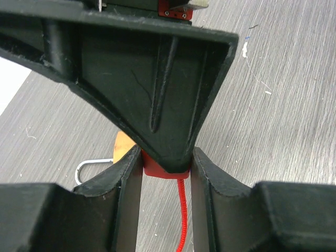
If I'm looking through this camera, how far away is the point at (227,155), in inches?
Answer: Around 11 inches
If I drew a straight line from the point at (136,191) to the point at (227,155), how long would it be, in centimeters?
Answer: Around 19 centimeters
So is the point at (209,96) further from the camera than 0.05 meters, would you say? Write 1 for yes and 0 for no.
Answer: 1
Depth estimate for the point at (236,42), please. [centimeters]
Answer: Around 8 centimeters
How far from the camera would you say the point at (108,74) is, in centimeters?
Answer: Around 8 centimeters
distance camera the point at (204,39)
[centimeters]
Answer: Around 7 centimeters
